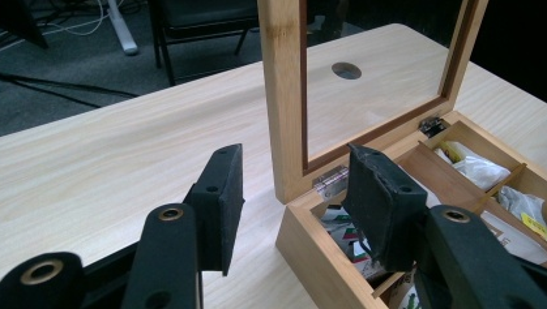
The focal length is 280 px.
Question: How far from the camera would you say point (136, 85) is? (in cm)
Answer: Estimated at 133.9 centimeters.

Question: Please compare point (69, 41) and point (495, 209) and say which is nearer to the camera.
Answer: Pretty sure it's point (495, 209).

Question: How much is the distance from point (400, 266) to point (136, 85)? (in cm)
Answer: approx 147.8 centimeters

Question: Which sits further from the lens, point (546, 151) or point (400, 266)?
Answer: Looks like point (546, 151).

Question: Could you estimate how far point (94, 210) is from the camera? (in cm)
Answer: The camera is 26.7 centimeters from point (94, 210).

Question: What is the distance between the camera and point (437, 234)? (in cm)
Answer: 6.4 centimeters from the camera.

Question: Could you work out the distance between point (94, 210) and point (495, 209)? (in cm)
Answer: Around 35.0 centimeters.

Question: how far point (437, 234) from point (546, 151)
(in cm)
Answer: About 46.3 centimeters, straight-line.

